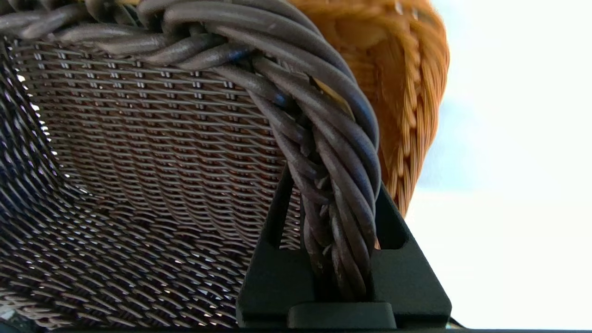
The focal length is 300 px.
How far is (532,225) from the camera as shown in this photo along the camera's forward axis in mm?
337

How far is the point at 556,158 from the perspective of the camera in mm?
289

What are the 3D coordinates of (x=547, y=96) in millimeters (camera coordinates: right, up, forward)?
(258, 74, 260)

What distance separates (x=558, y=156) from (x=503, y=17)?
0.158 metres

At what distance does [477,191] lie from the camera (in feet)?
1.079

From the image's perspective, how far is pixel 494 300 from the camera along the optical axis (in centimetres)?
41.0

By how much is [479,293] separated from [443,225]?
0.145 m

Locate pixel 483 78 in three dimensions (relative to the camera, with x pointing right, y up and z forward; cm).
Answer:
(20.0, 9.2, 26.4)

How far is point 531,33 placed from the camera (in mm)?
238

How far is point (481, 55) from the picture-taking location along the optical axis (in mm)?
254

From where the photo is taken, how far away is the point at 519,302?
401 millimetres

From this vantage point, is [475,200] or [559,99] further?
[475,200]

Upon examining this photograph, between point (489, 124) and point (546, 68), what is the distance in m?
0.062

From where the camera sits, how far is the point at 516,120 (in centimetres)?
27.7

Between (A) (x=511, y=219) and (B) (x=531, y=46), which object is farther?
(A) (x=511, y=219)

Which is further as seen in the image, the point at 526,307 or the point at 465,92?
the point at 526,307

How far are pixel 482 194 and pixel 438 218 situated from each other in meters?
0.056

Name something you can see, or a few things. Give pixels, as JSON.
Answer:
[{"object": "orange-tan basket", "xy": [407, 93]}]
